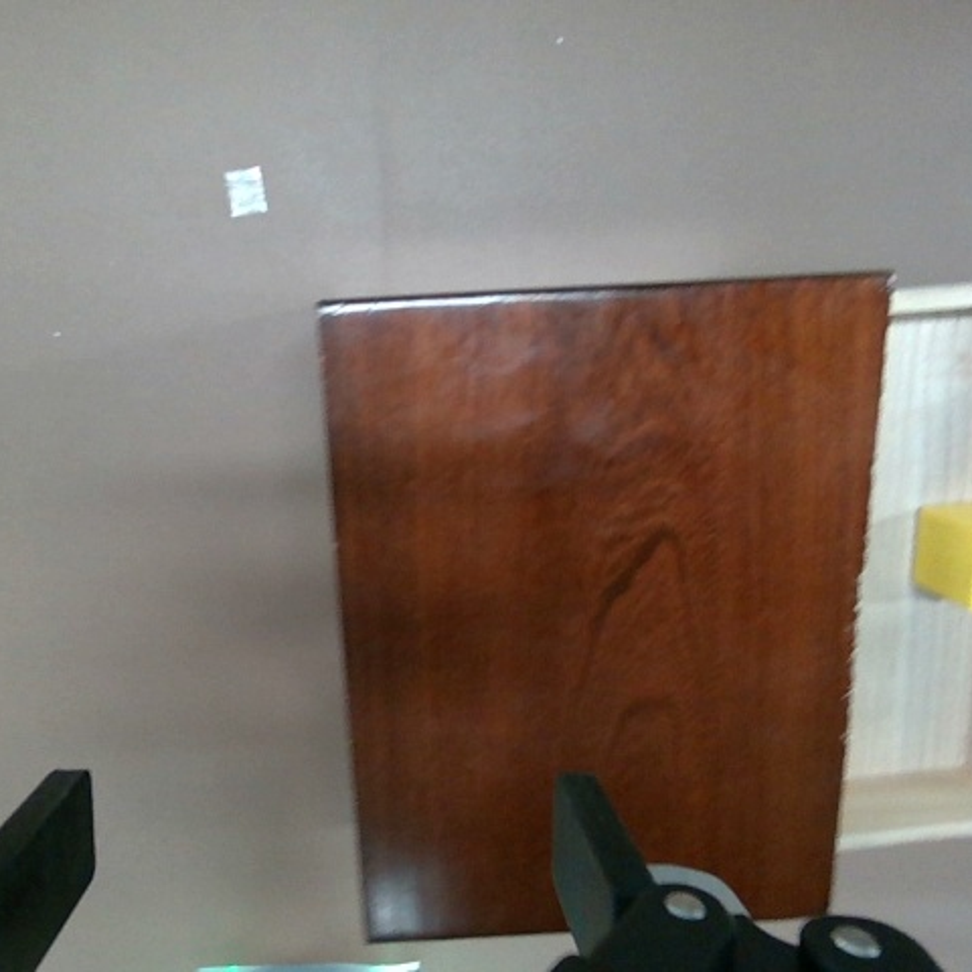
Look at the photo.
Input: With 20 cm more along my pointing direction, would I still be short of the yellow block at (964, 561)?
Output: yes
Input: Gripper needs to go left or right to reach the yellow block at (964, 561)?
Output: Right for the yellow block at (964, 561).
